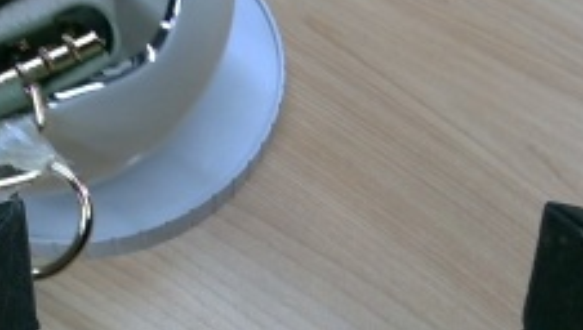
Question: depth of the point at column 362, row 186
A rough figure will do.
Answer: about 23 cm

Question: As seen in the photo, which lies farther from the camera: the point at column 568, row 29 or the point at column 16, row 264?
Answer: the point at column 568, row 29

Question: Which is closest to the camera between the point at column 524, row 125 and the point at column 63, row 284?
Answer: the point at column 63, row 284

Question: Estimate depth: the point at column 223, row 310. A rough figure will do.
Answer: about 20 cm

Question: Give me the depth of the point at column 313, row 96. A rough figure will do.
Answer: about 25 cm

